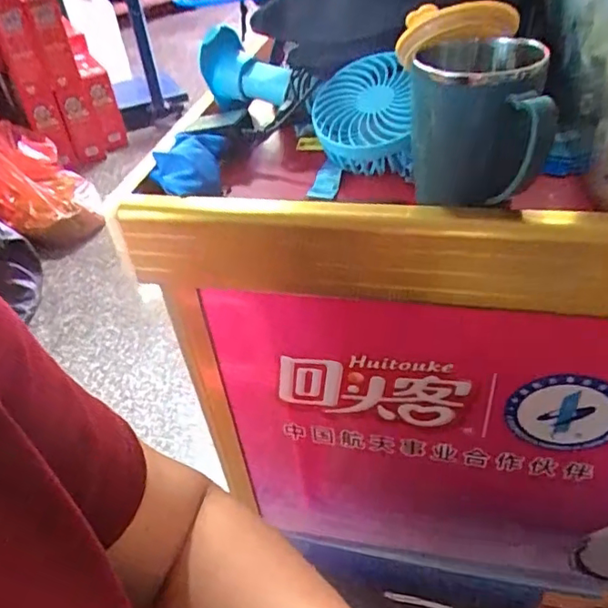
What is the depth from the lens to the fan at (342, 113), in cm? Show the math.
Edge pixels: (200, 71), (410, 105)
True span parallel to the image plane ~ 18.2 cm
Span in pixels = sqrt((410 - 200)**2 + (105 - 71)**2) = 213 px
Focal length ~ 560 px
Depth = focal length * true span / span in pixels = 560 * 18.2 / 213 = 47.8 cm
